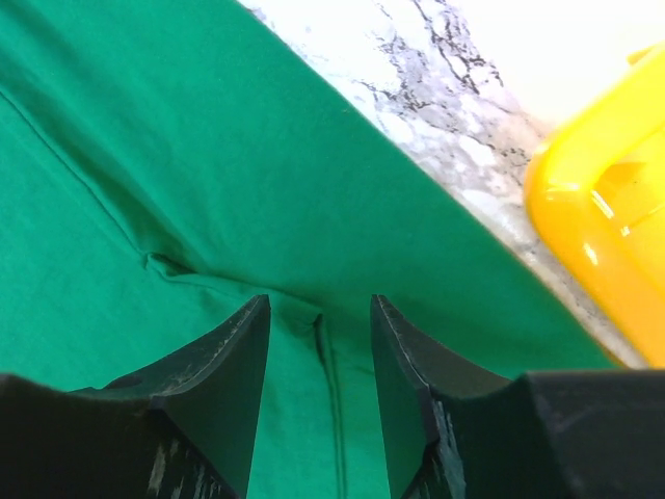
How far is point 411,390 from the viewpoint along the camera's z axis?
0.07 m

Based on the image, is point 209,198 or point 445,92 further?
point 209,198

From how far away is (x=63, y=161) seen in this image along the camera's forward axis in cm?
18.5

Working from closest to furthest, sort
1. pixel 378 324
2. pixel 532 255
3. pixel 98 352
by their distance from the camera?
1. pixel 378 324
2. pixel 532 255
3. pixel 98 352

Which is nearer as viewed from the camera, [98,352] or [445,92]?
[445,92]

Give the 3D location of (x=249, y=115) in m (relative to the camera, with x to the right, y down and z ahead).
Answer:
(-0.034, -0.054, 0.161)

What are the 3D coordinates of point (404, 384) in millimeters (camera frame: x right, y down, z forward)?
(13, 26, 79)

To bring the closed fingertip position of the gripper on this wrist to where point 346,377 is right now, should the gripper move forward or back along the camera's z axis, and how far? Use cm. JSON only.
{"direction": "forward", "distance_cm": 3.0}

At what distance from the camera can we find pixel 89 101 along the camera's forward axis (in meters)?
0.18

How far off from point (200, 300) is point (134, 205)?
5.2cm

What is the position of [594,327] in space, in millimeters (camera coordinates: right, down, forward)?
(98, 29, 152)

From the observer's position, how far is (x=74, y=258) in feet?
0.67

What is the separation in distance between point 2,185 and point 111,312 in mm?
82

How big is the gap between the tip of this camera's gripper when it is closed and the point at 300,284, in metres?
0.02

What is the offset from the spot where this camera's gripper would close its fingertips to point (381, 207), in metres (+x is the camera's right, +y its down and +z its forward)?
(0.024, -0.037, 0.007)

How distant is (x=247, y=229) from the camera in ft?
0.56

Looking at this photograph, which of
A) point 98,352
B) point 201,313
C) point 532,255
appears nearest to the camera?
point 532,255

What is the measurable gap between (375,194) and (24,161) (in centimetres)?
17.1

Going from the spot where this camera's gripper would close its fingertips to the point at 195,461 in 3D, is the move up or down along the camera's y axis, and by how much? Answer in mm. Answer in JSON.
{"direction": "down", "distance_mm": 17}

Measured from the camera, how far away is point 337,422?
0.19 meters

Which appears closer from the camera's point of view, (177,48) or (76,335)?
(177,48)

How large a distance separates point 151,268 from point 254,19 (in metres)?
0.11

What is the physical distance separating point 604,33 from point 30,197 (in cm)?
24.9

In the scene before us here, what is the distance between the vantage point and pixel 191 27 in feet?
0.51

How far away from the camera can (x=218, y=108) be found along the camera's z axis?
0.536 feet

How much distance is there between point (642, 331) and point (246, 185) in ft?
0.45

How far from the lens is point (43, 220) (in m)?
0.20
